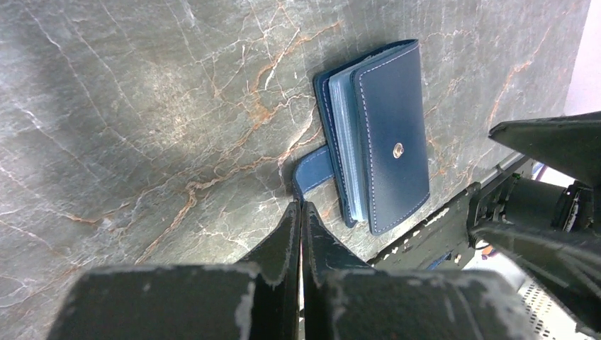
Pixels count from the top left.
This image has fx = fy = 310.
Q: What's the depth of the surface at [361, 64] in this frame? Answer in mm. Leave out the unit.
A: 159
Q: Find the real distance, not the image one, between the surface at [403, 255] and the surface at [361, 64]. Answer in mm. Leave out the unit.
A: 192
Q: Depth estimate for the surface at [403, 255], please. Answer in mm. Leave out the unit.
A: 282
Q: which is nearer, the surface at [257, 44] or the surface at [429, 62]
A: surface at [257, 44]
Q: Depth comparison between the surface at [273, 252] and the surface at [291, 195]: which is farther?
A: surface at [291, 195]
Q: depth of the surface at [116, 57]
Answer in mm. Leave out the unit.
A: 105
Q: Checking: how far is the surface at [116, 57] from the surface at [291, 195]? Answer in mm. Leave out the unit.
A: 104
